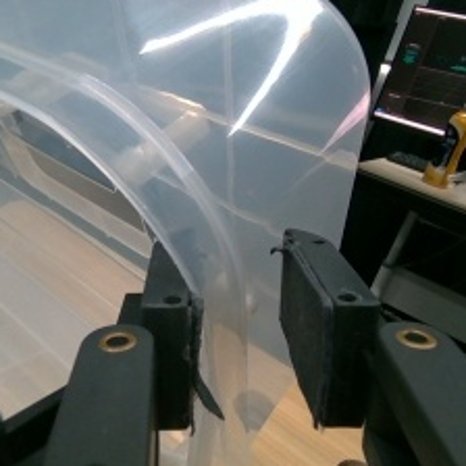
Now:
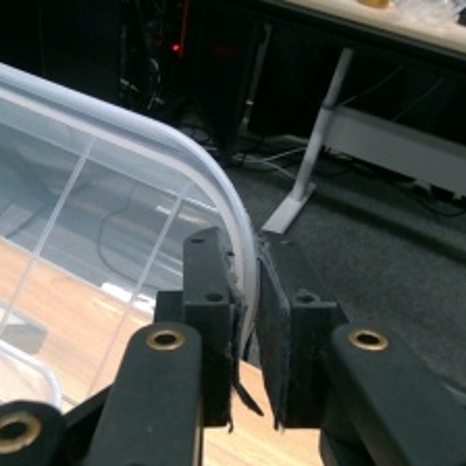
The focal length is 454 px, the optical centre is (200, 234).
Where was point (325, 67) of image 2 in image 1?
[387, 235]
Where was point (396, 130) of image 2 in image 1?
[452, 296]
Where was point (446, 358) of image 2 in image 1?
out of view
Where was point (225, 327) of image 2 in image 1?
on the gripper
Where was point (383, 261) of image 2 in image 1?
hidden
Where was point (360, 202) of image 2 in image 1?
hidden
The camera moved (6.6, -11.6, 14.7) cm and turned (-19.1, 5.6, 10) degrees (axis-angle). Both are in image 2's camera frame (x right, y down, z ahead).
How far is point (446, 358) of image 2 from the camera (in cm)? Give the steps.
Match in image 1: out of view, so can't triangulate
Estimated depth ~ 122.2 cm
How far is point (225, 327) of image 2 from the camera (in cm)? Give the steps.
Match in image 1: it moves with the camera, so can't triangulate
Estimated depth ~ 8.1 cm
